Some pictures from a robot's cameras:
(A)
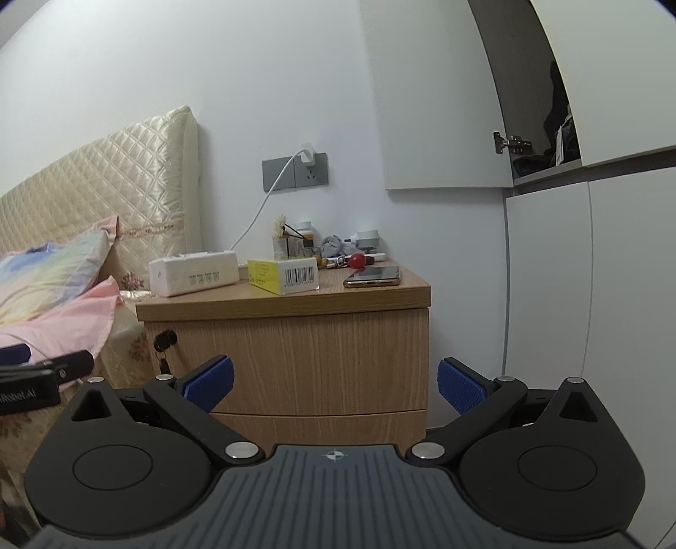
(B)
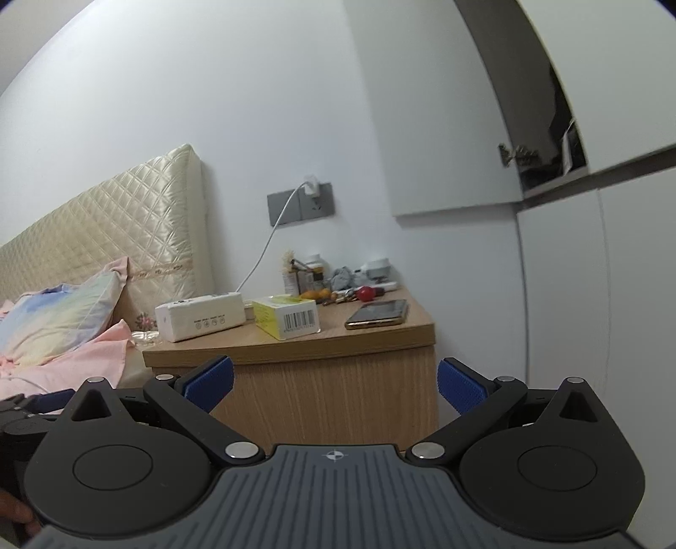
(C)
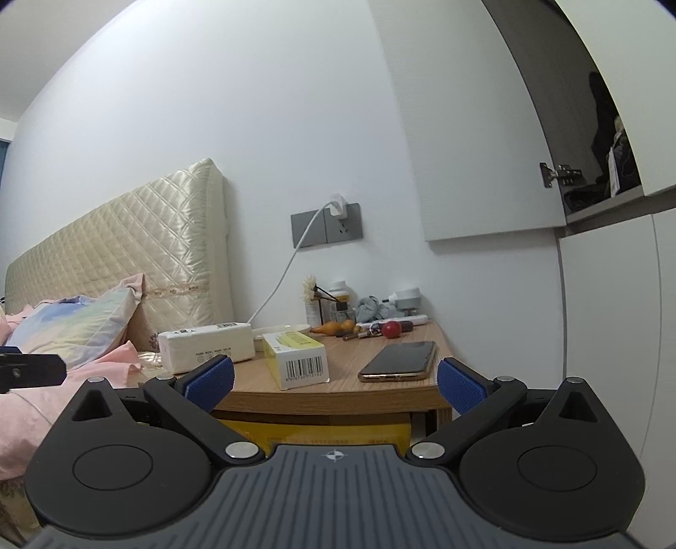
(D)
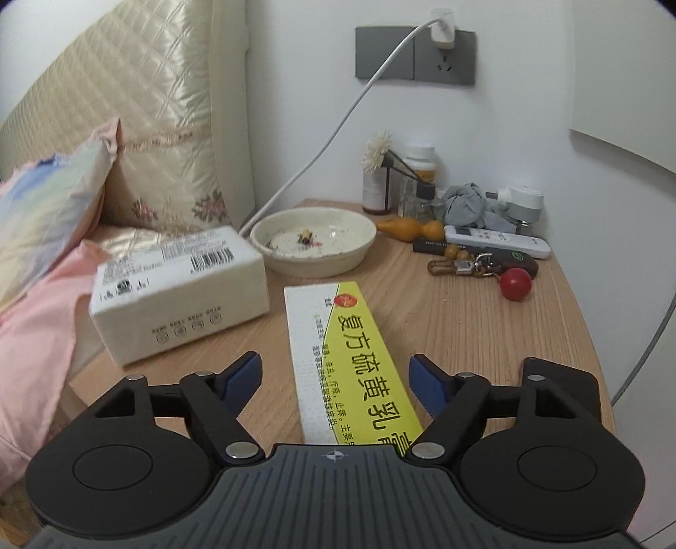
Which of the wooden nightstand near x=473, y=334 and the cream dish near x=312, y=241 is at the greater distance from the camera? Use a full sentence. Of the wooden nightstand near x=473, y=334 and the cream dish near x=312, y=241, the more distant from the viewpoint is the cream dish.
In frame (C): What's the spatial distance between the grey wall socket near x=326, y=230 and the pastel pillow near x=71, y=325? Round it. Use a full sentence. The estimated distance from the pastel pillow near x=71, y=325 to the grey wall socket near x=326, y=230 is 68 cm.
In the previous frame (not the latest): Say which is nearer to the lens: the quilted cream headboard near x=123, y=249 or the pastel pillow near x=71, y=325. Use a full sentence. Checking the quilted cream headboard near x=123, y=249 against the pastel pillow near x=71, y=325, the one with less depth is the pastel pillow.
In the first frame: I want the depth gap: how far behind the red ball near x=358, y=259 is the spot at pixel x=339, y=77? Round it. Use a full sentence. The range offset of the spot at pixel x=339, y=77 beyond the red ball near x=358, y=259 is 13 cm.
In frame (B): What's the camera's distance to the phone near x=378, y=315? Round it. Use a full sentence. The phone near x=378, y=315 appears at a camera distance of 39 cm.
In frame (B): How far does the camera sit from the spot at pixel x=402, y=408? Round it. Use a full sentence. The spot at pixel x=402, y=408 appears at a camera distance of 35 cm.
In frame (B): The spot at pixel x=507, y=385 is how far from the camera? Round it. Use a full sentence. The distance between the camera and the spot at pixel x=507, y=385 comes out to 8 cm.
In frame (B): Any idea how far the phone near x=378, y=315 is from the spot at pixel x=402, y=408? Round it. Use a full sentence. distance from the phone near x=378, y=315 to the spot at pixel x=402, y=408 is roughly 12 cm
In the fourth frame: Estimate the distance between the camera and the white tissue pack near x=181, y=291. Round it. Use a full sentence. In camera coordinates, the white tissue pack near x=181, y=291 has a depth of 20 cm.
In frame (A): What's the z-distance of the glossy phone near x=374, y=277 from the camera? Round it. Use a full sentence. The z-distance from the camera to the glossy phone near x=374, y=277 is 40 cm.
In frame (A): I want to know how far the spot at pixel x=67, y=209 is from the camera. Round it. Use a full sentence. The spot at pixel x=67, y=209 lies at roughly 70 cm from the camera.
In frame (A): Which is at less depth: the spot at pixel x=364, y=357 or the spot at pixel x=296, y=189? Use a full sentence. Between the spot at pixel x=364, y=357 and the spot at pixel x=296, y=189, the lens is nearest to the spot at pixel x=364, y=357.
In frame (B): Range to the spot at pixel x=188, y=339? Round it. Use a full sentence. Along the camera's viewing axis, the spot at pixel x=188, y=339 is 44 cm out.
